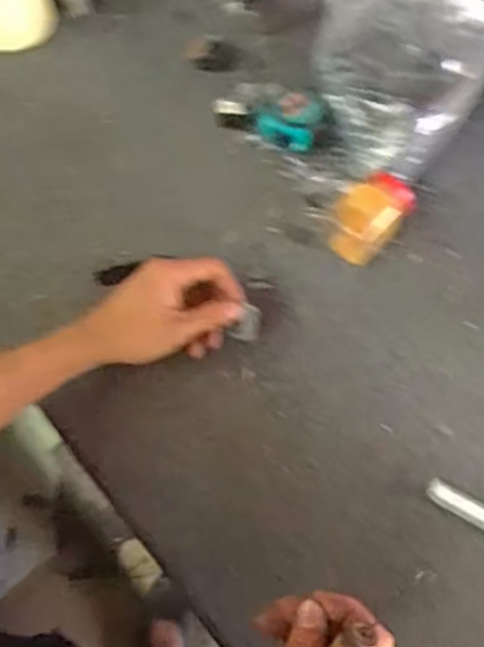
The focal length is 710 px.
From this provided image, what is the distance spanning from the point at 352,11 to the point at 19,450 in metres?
1.509

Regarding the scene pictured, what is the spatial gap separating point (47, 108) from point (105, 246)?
23.7 centimetres

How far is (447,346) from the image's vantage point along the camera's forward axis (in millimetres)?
634

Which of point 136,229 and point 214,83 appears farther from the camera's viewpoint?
point 214,83

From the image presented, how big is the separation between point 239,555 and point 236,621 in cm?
4.9

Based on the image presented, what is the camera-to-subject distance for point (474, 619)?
0.529m

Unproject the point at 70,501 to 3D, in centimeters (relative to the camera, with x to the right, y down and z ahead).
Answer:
(-42.5, 44.4, 182.4)

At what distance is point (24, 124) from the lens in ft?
2.753

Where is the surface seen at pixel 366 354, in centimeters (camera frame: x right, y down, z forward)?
(11.4, 2.8, 63.8)

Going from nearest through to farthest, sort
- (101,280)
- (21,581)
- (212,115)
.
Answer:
(101,280), (212,115), (21,581)

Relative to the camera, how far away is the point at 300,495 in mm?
582

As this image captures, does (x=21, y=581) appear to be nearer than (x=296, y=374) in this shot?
No

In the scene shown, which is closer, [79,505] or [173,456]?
[173,456]

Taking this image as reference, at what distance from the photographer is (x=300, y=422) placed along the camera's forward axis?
1.991 feet

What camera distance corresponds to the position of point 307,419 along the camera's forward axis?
60.8cm

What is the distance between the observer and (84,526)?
1793 mm

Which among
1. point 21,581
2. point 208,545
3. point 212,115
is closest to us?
point 208,545

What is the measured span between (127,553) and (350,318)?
4.139 ft

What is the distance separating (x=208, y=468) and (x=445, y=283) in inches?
11.12

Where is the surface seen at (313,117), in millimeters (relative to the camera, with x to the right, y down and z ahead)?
(76, -217, 734)

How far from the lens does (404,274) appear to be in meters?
0.676

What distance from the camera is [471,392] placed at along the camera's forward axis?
609 mm

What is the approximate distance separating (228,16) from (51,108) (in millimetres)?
248
